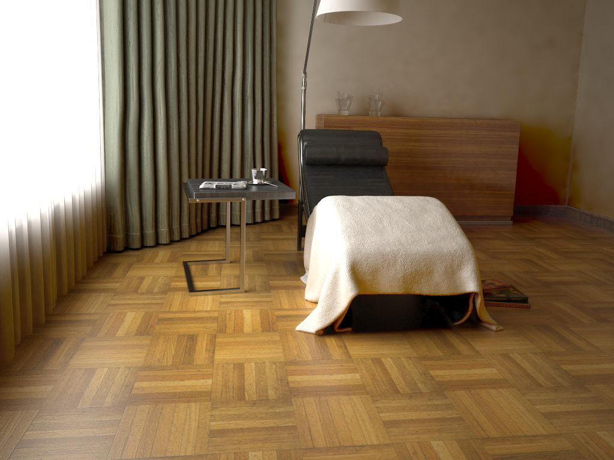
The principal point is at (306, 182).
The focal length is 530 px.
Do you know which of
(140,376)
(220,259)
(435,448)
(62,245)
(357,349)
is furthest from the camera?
(220,259)

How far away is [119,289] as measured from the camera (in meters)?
2.69

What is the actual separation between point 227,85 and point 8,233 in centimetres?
236

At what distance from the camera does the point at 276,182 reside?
3.02 meters

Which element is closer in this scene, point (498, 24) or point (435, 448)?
point (435, 448)

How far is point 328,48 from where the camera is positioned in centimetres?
457

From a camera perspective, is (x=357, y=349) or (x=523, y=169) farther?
(x=523, y=169)

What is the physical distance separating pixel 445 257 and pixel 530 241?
204cm

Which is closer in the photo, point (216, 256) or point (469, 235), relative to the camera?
point (216, 256)

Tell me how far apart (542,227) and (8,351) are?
4.03m

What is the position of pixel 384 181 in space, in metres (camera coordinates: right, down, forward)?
(0.51, -0.01, 3.49)

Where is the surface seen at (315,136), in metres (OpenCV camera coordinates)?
(0.06, -0.31, 3.64)

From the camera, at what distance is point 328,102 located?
4.64 metres

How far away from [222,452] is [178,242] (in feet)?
7.63

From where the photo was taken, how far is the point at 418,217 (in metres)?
2.46

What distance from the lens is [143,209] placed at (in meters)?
3.45

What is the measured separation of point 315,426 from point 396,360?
0.54 m

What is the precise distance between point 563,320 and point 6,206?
93.6 inches

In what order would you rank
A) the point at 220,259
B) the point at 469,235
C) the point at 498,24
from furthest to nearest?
1. the point at 498,24
2. the point at 469,235
3. the point at 220,259

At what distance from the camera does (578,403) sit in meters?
1.75

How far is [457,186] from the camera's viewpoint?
444 cm

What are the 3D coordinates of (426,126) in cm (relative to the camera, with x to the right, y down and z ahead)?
(97, -46, 433)

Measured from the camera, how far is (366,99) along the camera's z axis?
14.4ft
